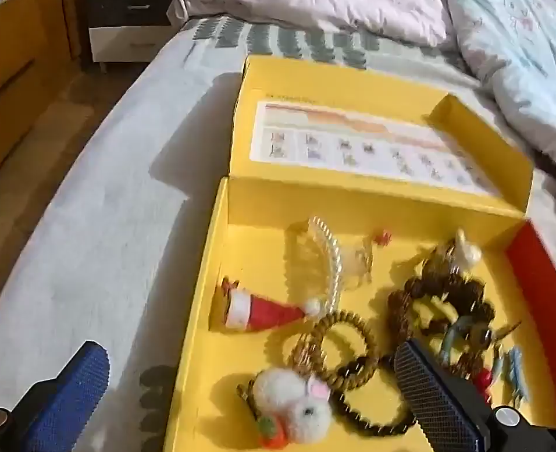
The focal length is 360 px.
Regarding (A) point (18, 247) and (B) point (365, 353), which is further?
(A) point (18, 247)

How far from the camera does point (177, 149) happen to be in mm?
388

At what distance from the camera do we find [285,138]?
14.73 inches

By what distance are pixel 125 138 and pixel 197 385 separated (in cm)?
32.3

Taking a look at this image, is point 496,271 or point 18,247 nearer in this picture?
point 496,271

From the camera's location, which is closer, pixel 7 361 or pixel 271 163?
pixel 7 361

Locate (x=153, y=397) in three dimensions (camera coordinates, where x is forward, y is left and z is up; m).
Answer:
(0.213, 0.082, -0.116)

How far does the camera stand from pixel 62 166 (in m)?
0.970

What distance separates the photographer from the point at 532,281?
0.306 metres

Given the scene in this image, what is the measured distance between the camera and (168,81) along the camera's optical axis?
51.5 centimetres

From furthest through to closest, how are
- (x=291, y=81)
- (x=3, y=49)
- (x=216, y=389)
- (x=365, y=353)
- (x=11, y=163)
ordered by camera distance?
1. (x=11, y=163)
2. (x=3, y=49)
3. (x=291, y=81)
4. (x=365, y=353)
5. (x=216, y=389)

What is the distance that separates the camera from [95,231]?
307mm

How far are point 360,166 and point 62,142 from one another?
42.94 inches

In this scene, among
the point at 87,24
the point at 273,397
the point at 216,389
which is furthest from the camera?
the point at 87,24

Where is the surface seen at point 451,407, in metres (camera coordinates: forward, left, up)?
(0.074, -0.044, -0.044)

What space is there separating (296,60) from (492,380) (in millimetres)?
465

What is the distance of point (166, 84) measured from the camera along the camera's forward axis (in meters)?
0.509

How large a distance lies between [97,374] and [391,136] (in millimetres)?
413

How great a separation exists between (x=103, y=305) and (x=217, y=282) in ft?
0.311

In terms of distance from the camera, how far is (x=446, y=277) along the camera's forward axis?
0.274 metres

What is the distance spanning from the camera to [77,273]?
0.274 metres

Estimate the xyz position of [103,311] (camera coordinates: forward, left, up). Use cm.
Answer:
(25.0, 13.5, -6.6)

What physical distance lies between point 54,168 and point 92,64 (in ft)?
2.384
